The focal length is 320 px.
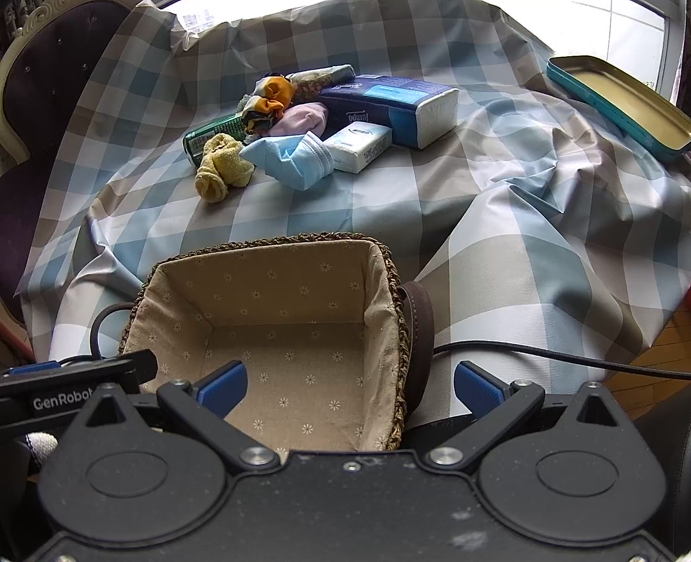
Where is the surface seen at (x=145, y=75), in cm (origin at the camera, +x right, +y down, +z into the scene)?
(-47.9, -48.0, 50.7)

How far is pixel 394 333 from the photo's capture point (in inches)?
8.28

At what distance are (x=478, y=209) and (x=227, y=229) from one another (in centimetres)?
24.5

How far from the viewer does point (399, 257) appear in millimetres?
297

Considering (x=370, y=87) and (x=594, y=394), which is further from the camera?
(x=370, y=87)

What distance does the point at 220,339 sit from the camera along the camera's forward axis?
0.33m

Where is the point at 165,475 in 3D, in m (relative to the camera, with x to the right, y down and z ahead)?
(-0.035, 0.035, 0.044)

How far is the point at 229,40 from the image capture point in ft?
1.73

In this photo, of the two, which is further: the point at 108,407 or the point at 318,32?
the point at 318,32

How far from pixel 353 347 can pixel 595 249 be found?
279 millimetres

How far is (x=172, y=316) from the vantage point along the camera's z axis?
28.8cm

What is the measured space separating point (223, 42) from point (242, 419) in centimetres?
73.6

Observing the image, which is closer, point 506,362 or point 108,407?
point 108,407

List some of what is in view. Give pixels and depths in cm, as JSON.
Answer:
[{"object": "rolled yellow towel", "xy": [223, 173], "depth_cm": 33.4}, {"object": "patterned scrunchie", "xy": [266, 102], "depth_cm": 35.3}, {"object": "light blue sock", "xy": [294, 160], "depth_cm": 29.6}, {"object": "small white tissue pack", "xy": [359, 145], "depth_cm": 31.9}, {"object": "pink sock", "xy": [302, 119], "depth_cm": 34.3}, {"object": "green can", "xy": [212, 134], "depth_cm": 38.9}]

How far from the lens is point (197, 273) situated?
0.29 m

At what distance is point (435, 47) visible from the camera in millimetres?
524

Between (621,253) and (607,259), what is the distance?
0.03 metres

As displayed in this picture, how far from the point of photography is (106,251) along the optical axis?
29.0cm
